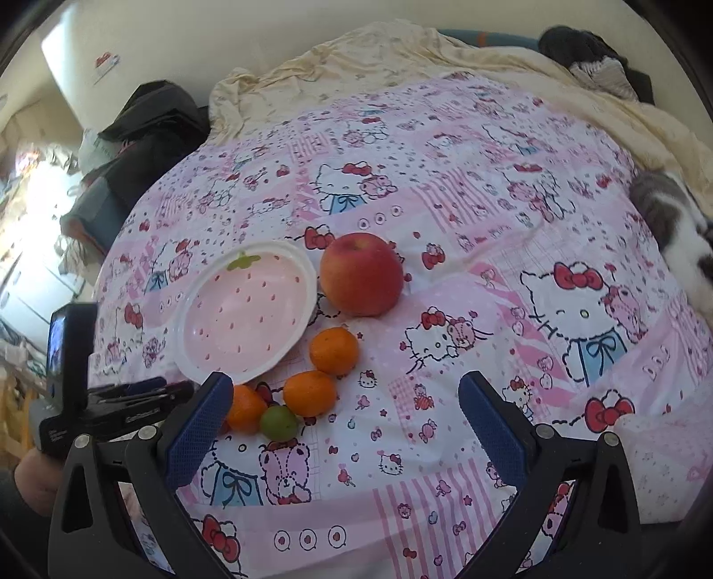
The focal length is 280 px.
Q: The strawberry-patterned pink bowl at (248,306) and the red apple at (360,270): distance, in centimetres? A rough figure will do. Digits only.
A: 16
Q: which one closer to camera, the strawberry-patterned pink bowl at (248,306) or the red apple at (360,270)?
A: red apple
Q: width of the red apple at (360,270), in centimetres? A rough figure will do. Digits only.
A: 8
